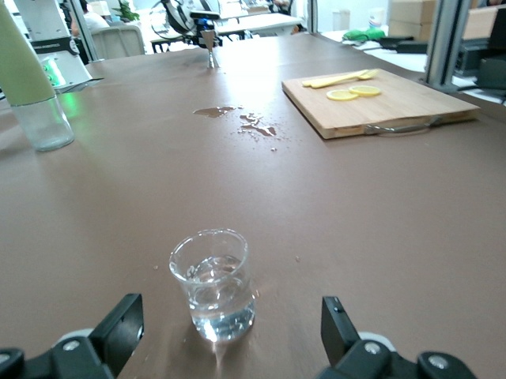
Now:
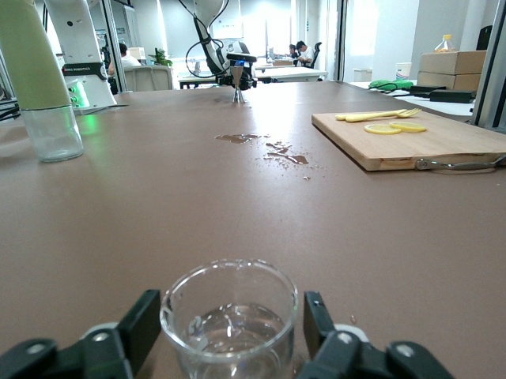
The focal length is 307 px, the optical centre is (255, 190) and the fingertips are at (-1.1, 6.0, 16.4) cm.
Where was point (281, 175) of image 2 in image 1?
[252, 149]
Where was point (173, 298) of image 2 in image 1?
[175, 256]
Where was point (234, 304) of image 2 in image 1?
[212, 257]
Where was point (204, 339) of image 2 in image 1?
[197, 279]
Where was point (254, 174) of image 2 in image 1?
[229, 149]
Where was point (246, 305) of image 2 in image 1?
[219, 256]
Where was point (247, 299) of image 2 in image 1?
[220, 253]
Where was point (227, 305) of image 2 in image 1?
[208, 258]
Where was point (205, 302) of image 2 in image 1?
[195, 257]
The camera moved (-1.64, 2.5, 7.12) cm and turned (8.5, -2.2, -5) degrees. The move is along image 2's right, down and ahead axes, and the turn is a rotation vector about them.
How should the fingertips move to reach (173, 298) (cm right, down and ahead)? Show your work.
Same point in image 1: (175, 256)
Lens distortion: small
Without the rotation = (175, 256) rotated by (-8.5, 2.2, 5) degrees = (177, 298)
Disparity in x = 177 − 173 = 4 px, too small to triangulate
Estimated depth ≈ 15.8 cm
Right of the camera = (x − centre x) × depth ÷ focal length = (173 − 255) × 15.8 ÷ 307 = -4.2 cm
Down from the camera = (y − centre y) × depth ÷ focal length = (298 − 190) × 15.8 ÷ 307 = 5.6 cm
From the fingertips = (right, down, depth) − fingertips = (-4.2, 5.6, 15.8) − (-1.1, 6.0, 16.4) = (-3.1, -0.4, -0.6) cm
Would closing now pinch that exact spot? maybe
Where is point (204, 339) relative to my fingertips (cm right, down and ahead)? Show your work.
Same point in image 1: (197, 279)
Lens distortion: small, but the parallax is too slight for a reliable depth
Estimated depth ≈ 15.5 cm
Right of the camera = (x − centre x) × depth ÷ focal length = (204 − 255) × 15.5 ÷ 307 = -2.6 cm
Down from the camera = (y − centre y) × depth ÷ focal length = (339 − 190) × 15.5 ÷ 307 = 7.5 cm
From the fingertips = (right, down, depth) − fingertips = (-2.6, 7.5, 15.5) − (-1.1, 6.0, 16.4) = (-1.5, 1.5, -0.9) cm
Would closing now pinch that exact spot? maybe
